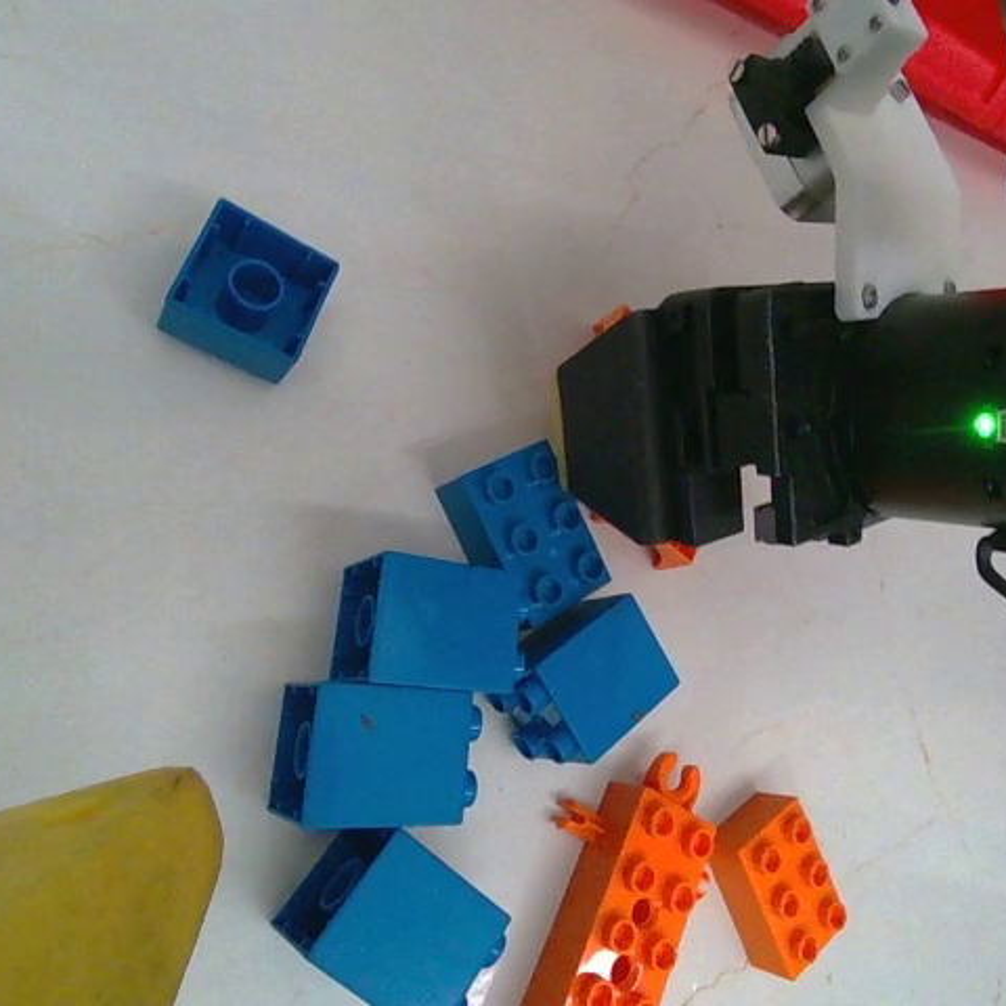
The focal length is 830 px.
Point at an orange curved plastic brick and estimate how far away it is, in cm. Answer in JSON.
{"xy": [638, 881], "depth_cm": 23.6}
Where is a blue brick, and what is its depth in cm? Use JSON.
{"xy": [250, 288], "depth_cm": 20.9}
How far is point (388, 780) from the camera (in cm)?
18.9
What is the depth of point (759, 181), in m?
0.357
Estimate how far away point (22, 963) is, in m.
0.067
